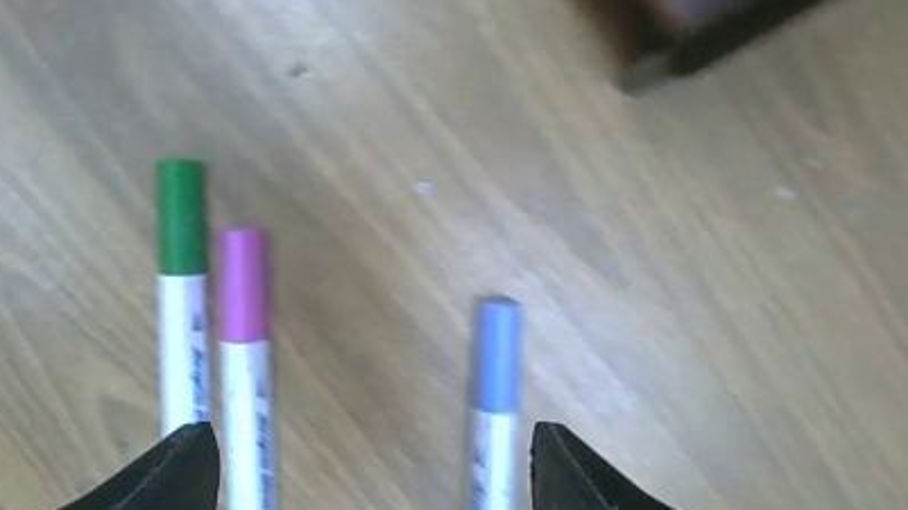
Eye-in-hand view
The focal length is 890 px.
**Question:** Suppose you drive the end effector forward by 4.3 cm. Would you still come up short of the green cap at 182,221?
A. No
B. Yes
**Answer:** B. Yes

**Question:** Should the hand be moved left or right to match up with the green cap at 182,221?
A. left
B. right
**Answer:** A. left

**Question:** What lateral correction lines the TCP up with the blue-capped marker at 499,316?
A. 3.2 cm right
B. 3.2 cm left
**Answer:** A. 3.2 cm right

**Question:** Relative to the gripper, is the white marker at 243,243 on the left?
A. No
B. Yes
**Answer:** B. Yes

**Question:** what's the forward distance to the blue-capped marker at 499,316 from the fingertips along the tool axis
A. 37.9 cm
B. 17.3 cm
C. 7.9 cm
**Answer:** C. 7.9 cm

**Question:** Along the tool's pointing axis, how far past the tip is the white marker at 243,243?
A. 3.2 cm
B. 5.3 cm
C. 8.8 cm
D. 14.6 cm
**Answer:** C. 8.8 cm

